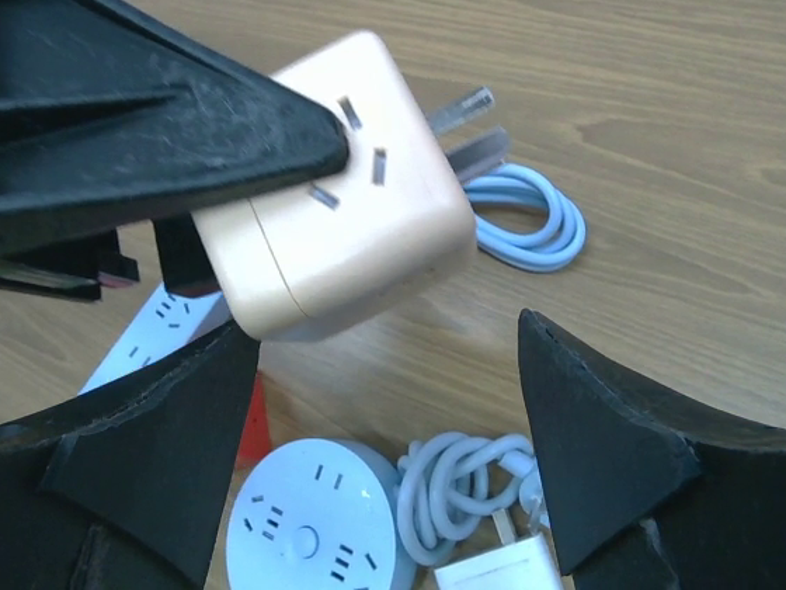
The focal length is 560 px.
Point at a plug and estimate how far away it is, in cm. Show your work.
Location: (313, 259)
Opposite edges: (207, 254), (434, 137)
Apparent size = √((434 − 207)² + (254 − 137)²) = 255 px
Physical size ≈ 5.5 cm
Depth = focal length × physical size ÷ apparent size = 560 × 5.5 ÷ 255 = 12.1 cm
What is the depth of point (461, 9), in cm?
42.3
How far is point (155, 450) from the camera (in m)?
0.093
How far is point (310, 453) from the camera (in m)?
0.292
